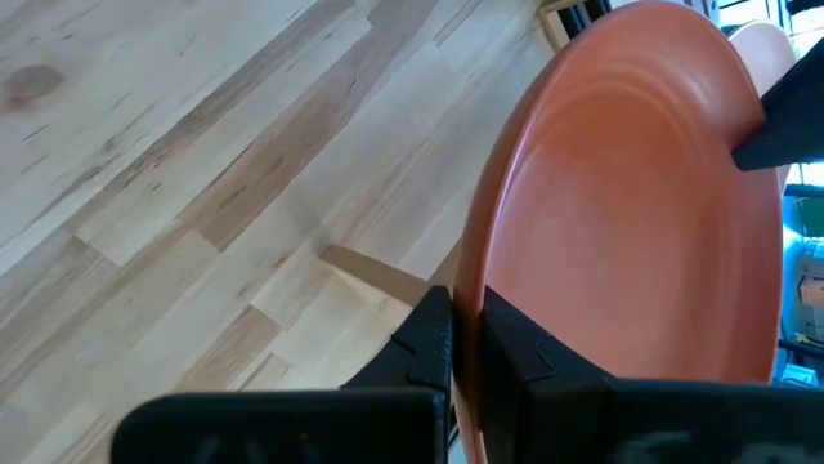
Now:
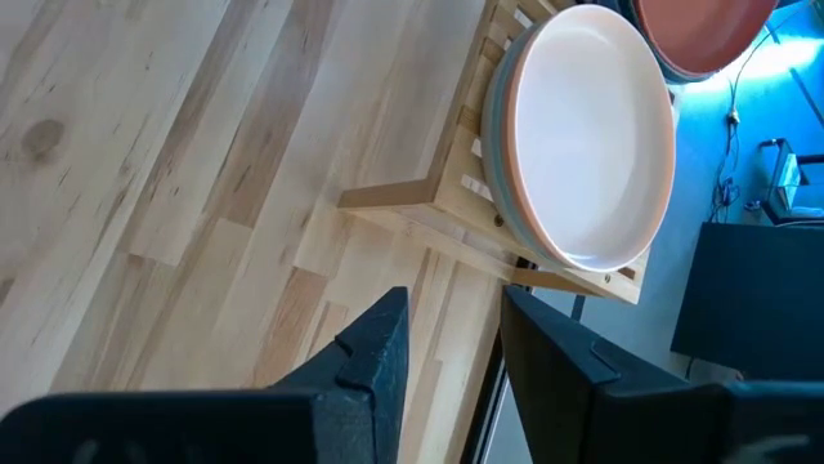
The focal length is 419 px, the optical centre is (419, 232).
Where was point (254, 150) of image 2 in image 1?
[257, 172]
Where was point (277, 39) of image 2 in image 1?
[325, 72]
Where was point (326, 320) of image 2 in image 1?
[262, 371]
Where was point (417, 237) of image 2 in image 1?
[390, 314]
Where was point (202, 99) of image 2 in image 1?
[225, 104]
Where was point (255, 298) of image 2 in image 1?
[194, 326]
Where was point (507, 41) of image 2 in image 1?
hidden
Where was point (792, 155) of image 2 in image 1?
hidden
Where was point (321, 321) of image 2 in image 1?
[256, 371]
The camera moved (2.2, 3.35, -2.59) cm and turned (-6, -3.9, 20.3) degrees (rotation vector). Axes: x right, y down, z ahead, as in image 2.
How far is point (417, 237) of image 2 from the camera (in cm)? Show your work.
Match in image 1: (390, 314)
Lens distortion: small
Corrected for the turn = (390, 314) rotated by (6, 3.9, -20.3) degrees = (440, 270)
Shift in y = 270 − 237 = 33 px
Pixels from centre = 270 − 232 = 38 px
Depth = (focal length × move down − pixels from centre × move ahead) ÷ shift = (419 × 3.35 − 38 × (-2.59)) ÷ 33 = (1403.65 − (-98.42)) ÷ 33 = 1502.07 ÷ 33 = 45.5 cm
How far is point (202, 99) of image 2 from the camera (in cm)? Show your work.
Match in image 1: (225, 104)
Lens distortion: small
Corrected for the turn = (225, 104) rotated by (6, 3.9, -20.3) degrees = (214, 132)
Shift in y = 132 − 99 = 33 px
Pixels from centre = 132 − 232 = -100 px
Depth = (focal length × move down − pixels from centre × move ahead) ÷ shift = (419 × 3.35 − (-100) × (-2.59)) ÷ 33 = (1403.65 − 259) ÷ 33 = 1144.65 ÷ 33 = 34.7 cm
